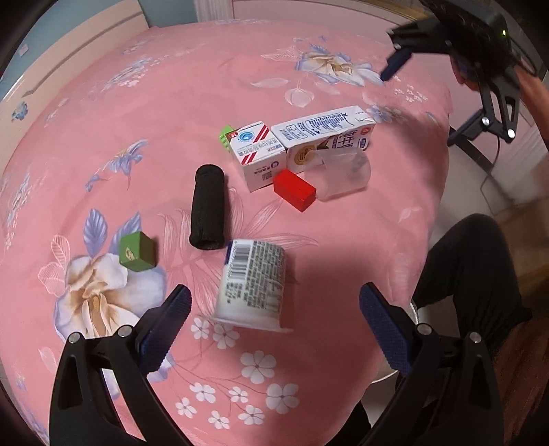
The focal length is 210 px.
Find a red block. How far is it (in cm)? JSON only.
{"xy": [294, 189], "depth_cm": 19.4}
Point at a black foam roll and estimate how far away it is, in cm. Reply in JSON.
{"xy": [206, 236], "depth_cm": 17.0}
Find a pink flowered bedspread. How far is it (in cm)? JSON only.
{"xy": [105, 166], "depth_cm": 22.9}
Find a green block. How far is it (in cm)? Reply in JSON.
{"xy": [138, 249], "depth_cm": 16.5}
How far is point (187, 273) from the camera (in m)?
0.180
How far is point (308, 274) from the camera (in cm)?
18.0
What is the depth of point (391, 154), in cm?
23.9
